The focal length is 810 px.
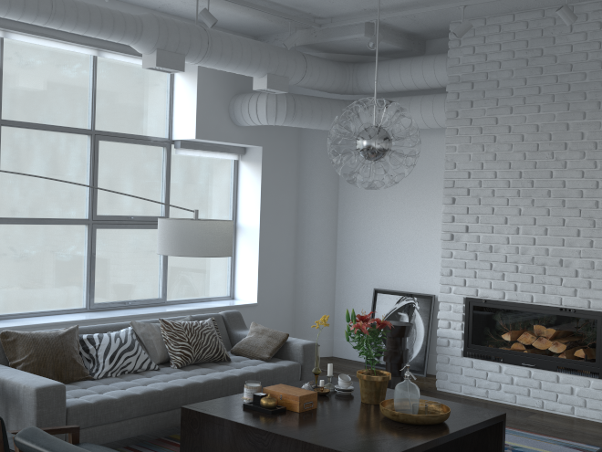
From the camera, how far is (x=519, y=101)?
22.2 feet

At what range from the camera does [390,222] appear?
8217 mm

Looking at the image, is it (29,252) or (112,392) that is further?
(29,252)

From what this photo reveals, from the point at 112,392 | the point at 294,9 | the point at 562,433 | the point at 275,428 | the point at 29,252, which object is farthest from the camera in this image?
the point at 29,252

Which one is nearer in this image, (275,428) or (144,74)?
(275,428)

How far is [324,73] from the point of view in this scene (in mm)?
7618

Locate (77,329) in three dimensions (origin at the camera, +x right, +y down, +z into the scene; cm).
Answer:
(-149, 69, 531)

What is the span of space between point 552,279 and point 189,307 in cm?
319

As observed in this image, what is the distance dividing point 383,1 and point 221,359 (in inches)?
122

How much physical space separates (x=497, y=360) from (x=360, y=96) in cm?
309

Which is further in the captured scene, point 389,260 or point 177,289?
point 177,289

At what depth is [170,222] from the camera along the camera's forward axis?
173 inches

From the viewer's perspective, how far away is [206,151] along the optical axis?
308 inches

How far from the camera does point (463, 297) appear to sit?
707 cm

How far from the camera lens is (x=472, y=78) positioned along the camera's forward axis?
277 inches

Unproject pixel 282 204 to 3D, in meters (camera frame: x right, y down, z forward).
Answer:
(-0.20, -0.23, 8.39)

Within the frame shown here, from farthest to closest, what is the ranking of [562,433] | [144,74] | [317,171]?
[144,74] → [317,171] → [562,433]

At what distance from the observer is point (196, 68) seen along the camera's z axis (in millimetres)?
7368

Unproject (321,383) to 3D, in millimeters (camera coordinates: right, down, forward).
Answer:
(124, 971, 5007)

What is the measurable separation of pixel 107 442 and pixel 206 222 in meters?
1.46

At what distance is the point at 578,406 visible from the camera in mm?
6473

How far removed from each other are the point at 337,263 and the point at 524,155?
8.39 ft

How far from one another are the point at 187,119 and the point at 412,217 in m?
2.41
